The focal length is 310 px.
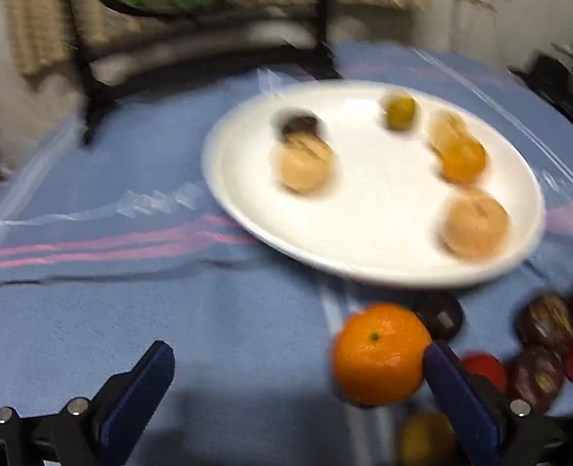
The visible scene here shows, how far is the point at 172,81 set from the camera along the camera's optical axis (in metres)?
0.36

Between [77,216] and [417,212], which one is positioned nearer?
[417,212]

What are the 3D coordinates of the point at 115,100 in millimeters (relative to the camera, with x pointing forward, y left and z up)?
(357, 243, 193)

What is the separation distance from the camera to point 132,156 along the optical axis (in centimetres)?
27.6

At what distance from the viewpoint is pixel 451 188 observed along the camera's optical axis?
0.21 metres

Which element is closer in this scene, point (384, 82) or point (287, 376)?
point (287, 376)

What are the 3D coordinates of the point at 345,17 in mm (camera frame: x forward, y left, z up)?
(839, -192, 741)

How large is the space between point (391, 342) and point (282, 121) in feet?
0.66

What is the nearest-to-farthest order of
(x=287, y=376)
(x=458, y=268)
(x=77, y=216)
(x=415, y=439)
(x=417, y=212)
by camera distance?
(x=415, y=439), (x=287, y=376), (x=458, y=268), (x=417, y=212), (x=77, y=216)

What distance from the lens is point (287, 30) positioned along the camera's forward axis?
0.86 metres

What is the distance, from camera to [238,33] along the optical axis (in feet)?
2.80

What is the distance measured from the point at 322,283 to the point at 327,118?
184 millimetres

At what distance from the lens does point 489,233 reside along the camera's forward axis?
0.14m

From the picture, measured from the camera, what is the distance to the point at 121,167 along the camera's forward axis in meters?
0.26

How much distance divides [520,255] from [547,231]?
0.10 metres

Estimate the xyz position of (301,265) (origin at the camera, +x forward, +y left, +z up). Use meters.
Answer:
(0.172, -0.009, -0.018)

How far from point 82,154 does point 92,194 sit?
112mm

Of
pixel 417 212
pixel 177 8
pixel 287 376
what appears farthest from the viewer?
pixel 177 8

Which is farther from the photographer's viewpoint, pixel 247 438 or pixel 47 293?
pixel 47 293

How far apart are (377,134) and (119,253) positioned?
239mm

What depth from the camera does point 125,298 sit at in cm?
15.7

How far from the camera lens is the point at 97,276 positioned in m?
0.17

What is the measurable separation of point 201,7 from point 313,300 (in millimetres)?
381
